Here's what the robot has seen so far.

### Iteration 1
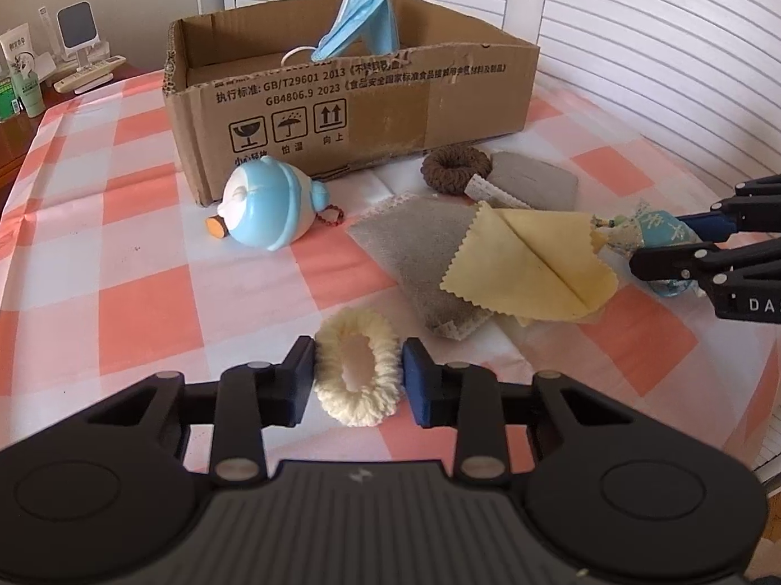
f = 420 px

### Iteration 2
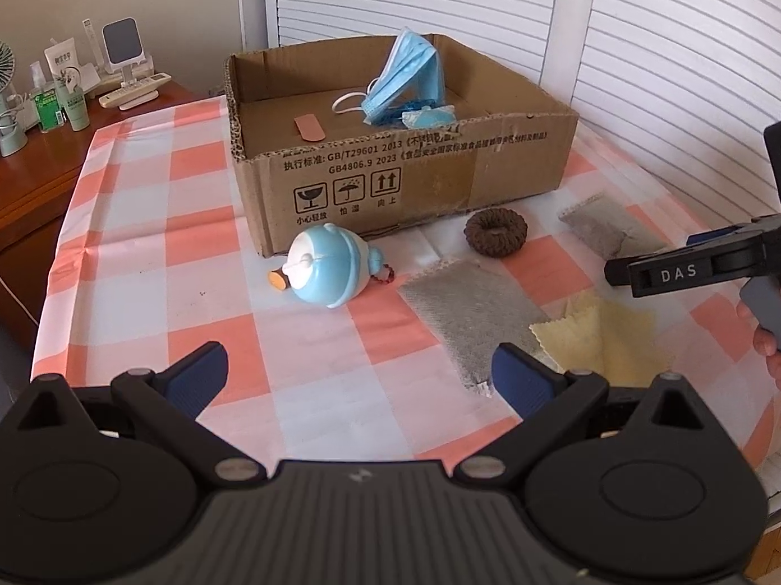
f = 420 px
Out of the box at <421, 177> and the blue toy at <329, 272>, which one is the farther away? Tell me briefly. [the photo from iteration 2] I'd go with the box.
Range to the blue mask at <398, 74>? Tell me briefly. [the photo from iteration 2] The blue mask at <398, 74> sits about 355 mm away.
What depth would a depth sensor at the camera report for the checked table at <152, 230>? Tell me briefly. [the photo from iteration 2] Roughly 296 mm.
